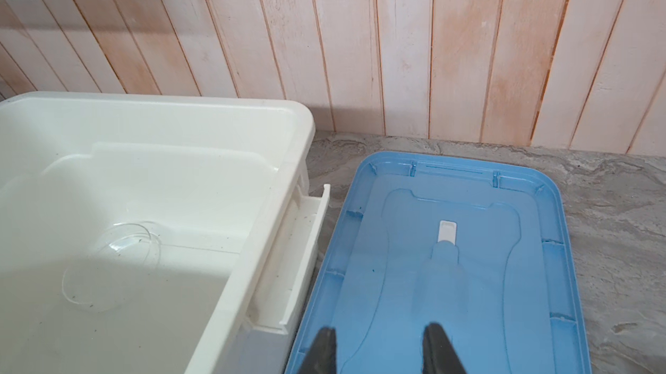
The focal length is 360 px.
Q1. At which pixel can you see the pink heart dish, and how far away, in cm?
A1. not in view

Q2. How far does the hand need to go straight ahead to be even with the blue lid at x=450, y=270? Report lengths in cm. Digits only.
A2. 20.8

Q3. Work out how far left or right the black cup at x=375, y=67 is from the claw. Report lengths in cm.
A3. black cup not found

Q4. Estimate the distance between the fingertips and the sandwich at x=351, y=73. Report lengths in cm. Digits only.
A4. not in frame

